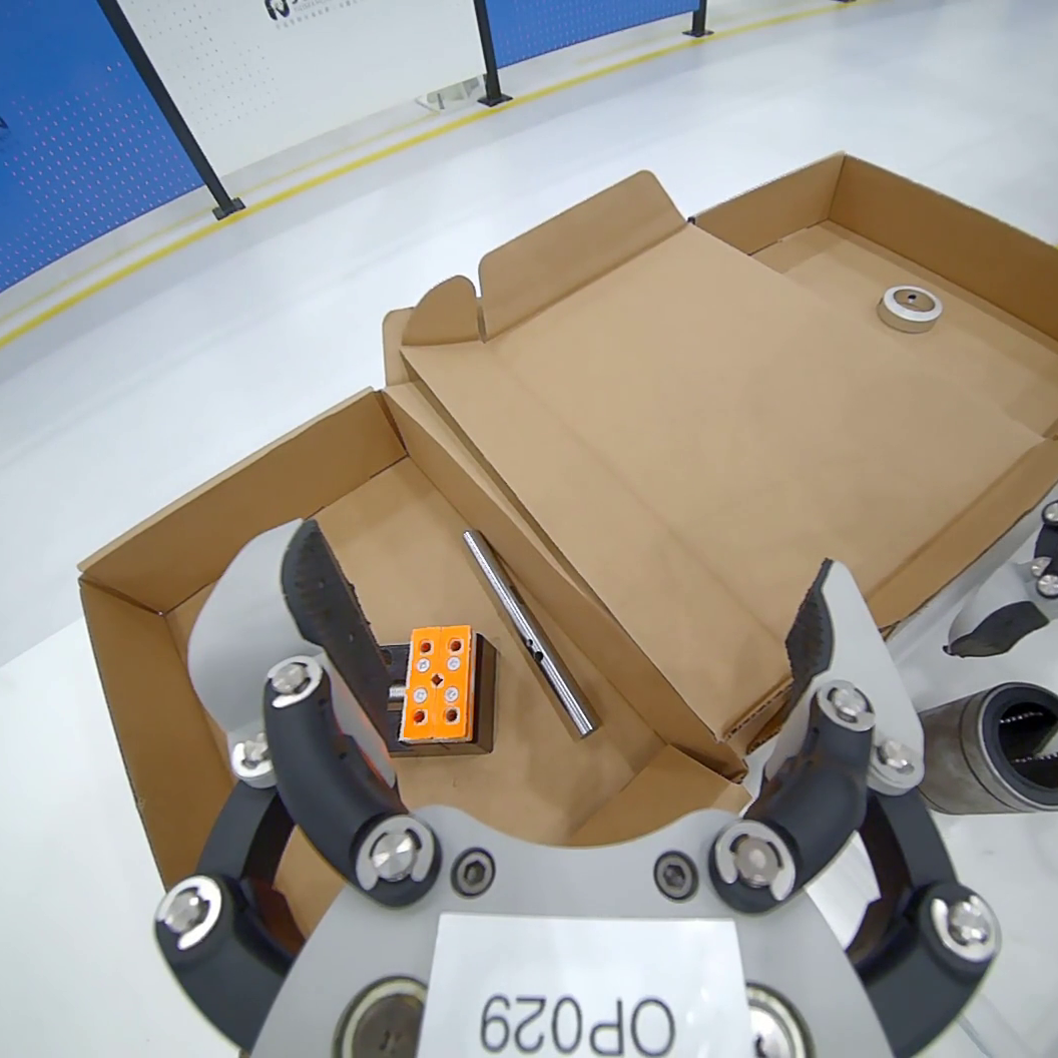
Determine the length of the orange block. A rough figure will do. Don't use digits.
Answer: fifty-five millimetres
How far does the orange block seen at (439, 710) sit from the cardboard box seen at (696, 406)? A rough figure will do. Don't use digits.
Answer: two hundred thirty-three millimetres
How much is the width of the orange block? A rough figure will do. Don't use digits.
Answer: thirty-four millimetres
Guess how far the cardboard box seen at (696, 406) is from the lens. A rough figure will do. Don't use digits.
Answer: three hundred five millimetres
